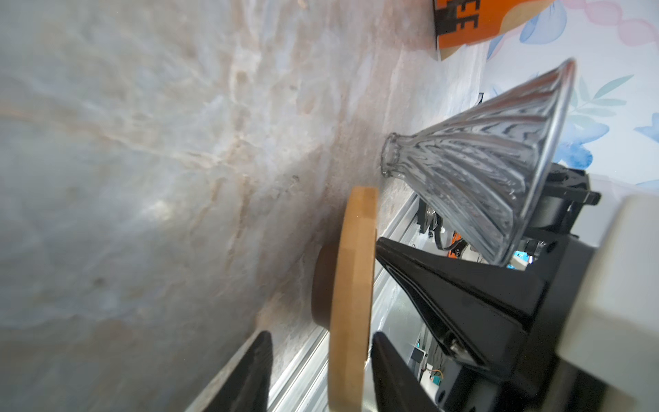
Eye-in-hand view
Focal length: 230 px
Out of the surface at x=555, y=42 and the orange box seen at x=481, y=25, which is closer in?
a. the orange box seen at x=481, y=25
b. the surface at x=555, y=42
a.
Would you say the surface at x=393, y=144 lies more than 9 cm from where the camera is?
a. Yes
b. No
a.
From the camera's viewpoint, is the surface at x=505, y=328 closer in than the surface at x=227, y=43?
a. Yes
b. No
b.
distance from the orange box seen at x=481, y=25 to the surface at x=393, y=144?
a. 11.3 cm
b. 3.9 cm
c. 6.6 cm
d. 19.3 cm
a.
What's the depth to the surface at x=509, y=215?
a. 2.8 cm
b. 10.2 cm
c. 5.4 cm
b.
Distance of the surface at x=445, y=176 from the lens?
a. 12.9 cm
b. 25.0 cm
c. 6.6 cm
a.
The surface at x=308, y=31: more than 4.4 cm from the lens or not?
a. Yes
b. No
a.
